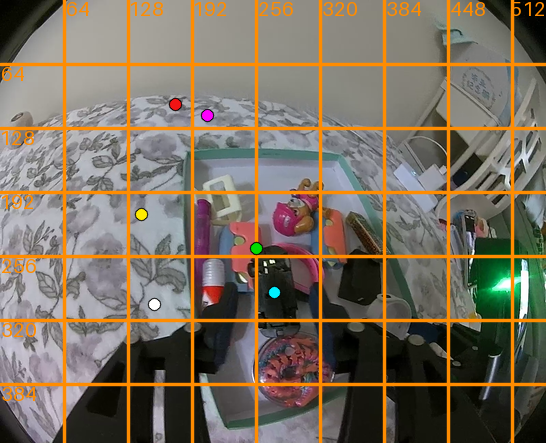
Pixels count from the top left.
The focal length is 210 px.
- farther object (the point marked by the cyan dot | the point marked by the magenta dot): the point marked by the magenta dot
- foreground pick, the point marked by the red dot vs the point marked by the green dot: the point marked by the green dot
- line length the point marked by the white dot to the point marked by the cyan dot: 11.5cm
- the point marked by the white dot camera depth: 16.8cm
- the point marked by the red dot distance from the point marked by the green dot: 36.3cm
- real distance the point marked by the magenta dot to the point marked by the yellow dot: 23.4cm
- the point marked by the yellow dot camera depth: 20.9cm
